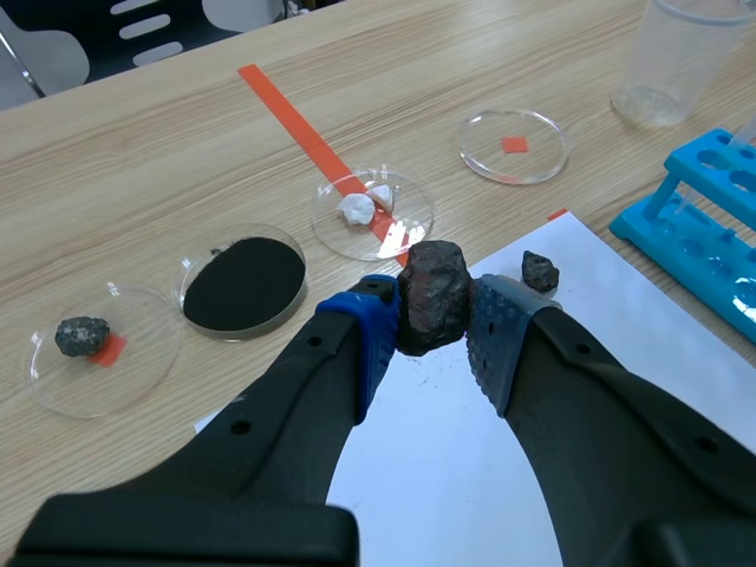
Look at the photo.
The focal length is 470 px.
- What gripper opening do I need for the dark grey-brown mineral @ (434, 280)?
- 0.8 in
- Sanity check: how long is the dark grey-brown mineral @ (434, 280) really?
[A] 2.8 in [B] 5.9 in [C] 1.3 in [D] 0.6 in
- C
